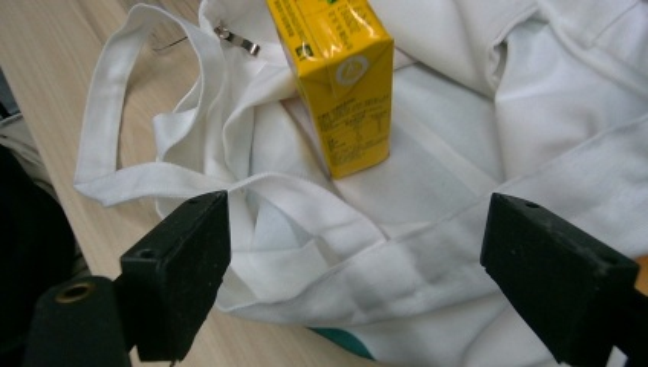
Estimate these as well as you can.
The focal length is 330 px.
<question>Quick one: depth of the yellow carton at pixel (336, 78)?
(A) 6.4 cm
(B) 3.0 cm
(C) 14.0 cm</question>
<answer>C</answer>
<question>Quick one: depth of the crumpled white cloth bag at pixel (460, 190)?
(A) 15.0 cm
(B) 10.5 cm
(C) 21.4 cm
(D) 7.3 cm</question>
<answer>C</answer>
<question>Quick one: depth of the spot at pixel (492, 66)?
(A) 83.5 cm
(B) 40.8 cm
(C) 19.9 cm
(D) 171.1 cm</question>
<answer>C</answer>
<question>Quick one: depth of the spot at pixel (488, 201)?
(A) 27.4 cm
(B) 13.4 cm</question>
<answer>B</answer>
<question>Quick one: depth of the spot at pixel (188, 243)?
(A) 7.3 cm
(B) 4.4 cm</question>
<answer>A</answer>
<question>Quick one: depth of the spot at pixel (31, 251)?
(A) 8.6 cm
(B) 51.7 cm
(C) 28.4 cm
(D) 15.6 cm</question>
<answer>C</answer>
